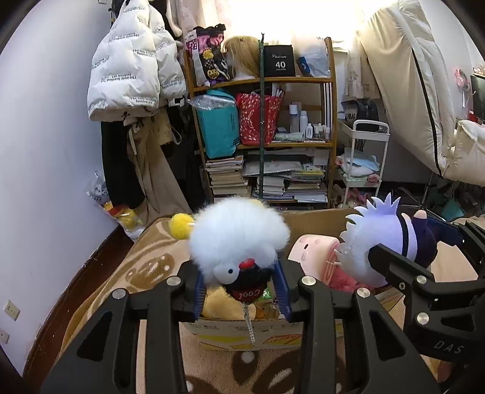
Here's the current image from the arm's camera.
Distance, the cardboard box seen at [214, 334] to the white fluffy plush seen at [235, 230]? Approximately 5.0 inches.
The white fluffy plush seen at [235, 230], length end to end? Around 1.9 inches, longest side.
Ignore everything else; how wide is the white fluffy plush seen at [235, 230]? Looks like 1.2 inches.
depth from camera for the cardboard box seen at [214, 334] The cardboard box seen at [214, 334] sits about 5.5 inches away.
